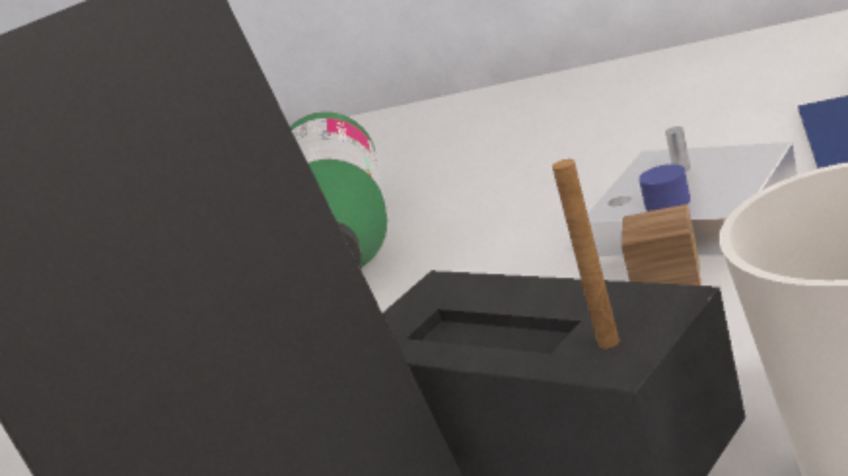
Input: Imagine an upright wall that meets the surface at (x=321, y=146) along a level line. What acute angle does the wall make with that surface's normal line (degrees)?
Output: 12
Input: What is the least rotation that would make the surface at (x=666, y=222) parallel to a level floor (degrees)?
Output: 0
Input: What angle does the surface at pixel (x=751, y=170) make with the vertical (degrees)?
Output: 90
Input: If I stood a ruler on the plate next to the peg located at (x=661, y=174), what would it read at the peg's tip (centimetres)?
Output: 1.6
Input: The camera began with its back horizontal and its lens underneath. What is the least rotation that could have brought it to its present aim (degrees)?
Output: 68
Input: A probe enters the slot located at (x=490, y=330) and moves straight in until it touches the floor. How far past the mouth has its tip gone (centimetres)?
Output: 0.5
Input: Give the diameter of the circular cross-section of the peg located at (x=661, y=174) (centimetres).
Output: 2.2
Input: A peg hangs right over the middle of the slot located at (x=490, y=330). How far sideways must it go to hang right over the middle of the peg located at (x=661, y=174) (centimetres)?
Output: 17.5
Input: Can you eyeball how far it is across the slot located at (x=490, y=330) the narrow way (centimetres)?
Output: 2.2
